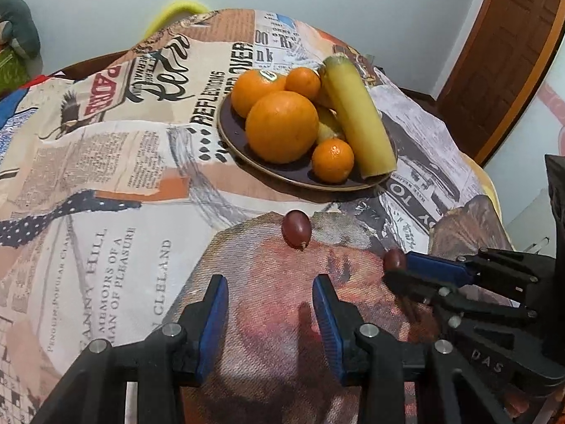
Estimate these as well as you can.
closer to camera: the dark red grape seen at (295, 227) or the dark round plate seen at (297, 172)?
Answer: The dark red grape.
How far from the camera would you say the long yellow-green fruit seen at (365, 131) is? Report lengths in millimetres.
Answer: 191 millimetres.
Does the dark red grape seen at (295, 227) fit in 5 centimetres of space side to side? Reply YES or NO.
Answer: YES.
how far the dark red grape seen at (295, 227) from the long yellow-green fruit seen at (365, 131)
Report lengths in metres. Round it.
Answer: 0.10 metres.
